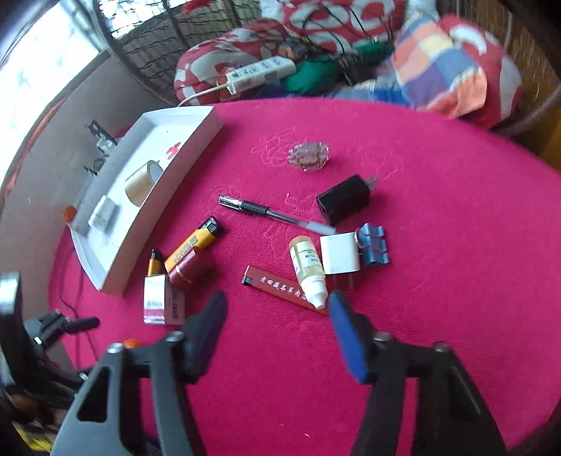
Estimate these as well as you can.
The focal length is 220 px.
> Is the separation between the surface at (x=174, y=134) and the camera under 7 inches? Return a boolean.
False
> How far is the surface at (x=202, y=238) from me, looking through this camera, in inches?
Depth: 8.5 inches.
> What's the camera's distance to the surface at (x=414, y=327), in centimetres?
Its depth is about 13.9 centimetres.
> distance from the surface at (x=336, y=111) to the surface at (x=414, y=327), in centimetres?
It's about 26.7 centimetres.
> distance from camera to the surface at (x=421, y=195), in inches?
Its depth is about 6.9 inches.
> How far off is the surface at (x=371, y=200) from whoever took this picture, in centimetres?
The surface at (x=371, y=200) sits about 19.1 centimetres away.
